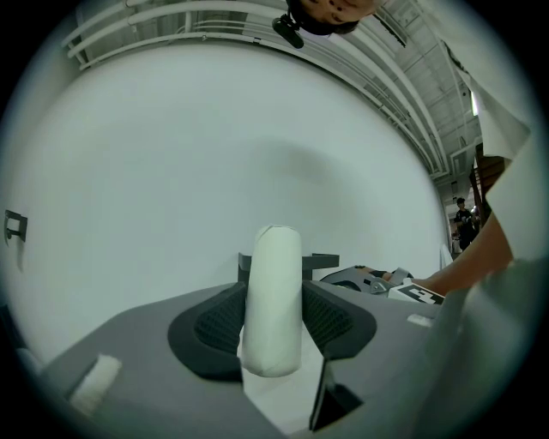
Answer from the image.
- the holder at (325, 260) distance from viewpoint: 196 mm
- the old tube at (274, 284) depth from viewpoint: 81 mm
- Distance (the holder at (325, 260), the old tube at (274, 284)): 143 mm
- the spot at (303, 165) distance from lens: 327 mm
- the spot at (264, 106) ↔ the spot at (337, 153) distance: 287 mm
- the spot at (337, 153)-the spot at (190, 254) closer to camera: the spot at (190, 254)
